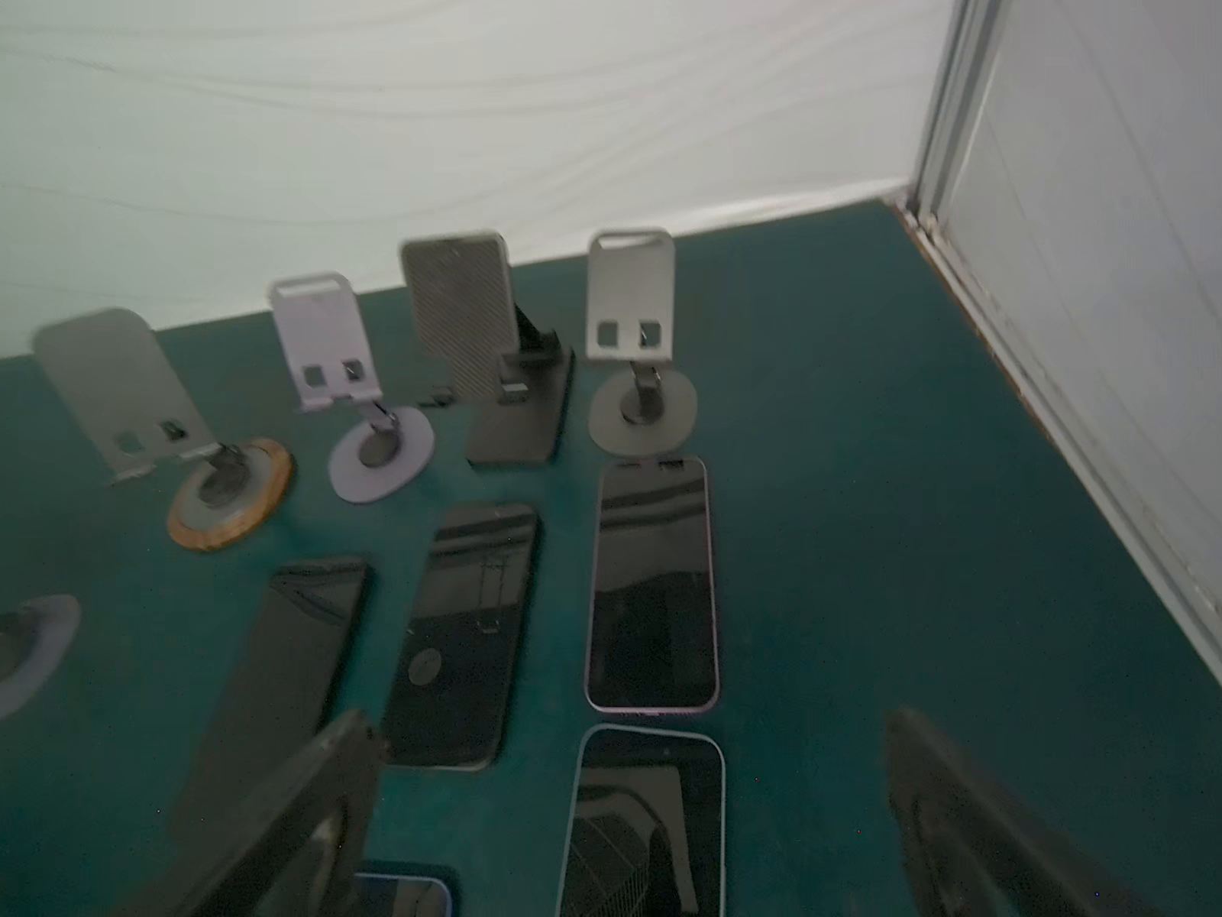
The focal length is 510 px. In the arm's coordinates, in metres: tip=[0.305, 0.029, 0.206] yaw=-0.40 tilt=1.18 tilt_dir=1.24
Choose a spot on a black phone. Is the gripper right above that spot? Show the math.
Black phone: pixel (648, 838)
Spot straight below the gripper: (669, 857)
Error right in the picture ≈ -0.009 m
Error up in the picture ≈ 0.007 m
Picture right, in the arm's axes = (cos(yaw), sin(yaw)) = (cos(-0.40), sin(-0.40)) = (0.921, -0.389)
Picture up, in the arm's axes = (-sin(yaw), cos(yaw)) = (0.389, 0.921)
Move = error right · picture right + error up · picture up = -0.009 · (0.921, -0.389) + 0.007 · (0.389, 0.921) = (-0.006, 0.010) m
Goal = tip + move = (0.305, 0.029) + (-0.006, 0.010) = (0.299, 0.039) m
Length of the move = √((-0.006)² + 0.010²) = 0.012 m
Lined up (within 0.02 m)? 0.012 < 0.02, so yes
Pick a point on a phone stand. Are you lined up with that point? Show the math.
Phone stand: pixel (383, 453)
Spot straight below the gripper: (669, 857)
Error right in the picture ≈ -0.211 m
Error up in the picture ≈ 0.244 m
Picture right, in the arm's axes = (cos(yaw), sin(yaw)) = (cos(-0.40), sin(-0.40)) = (0.921, -0.389)
Picture up, in the arm's axes = (-sin(yaw), cos(yaw)) = (0.389, 0.921)
Move = error right · picture right + error up · picture up = -0.211 · (0.921, -0.389) + 0.244 · (0.389, 0.921) = (-0.099, 0.307) m
Goal = tip + move = (0.305, 0.029) + (-0.099, 0.307) = (0.206, 0.336) m
Length of the move = √((-0.099)² + 0.307²) = 0.323 m
Lined up (within 0.02 m)? 0.323 ≥ 0.02, so no
